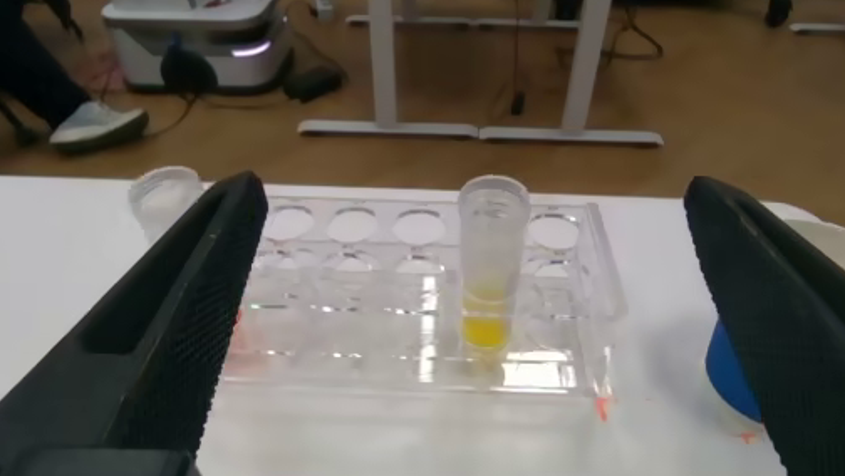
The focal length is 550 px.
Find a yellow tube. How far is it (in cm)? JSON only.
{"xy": [471, 195], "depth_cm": 23.4}
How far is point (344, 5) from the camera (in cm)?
268.5
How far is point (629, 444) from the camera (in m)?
0.277
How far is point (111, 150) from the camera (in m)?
1.713
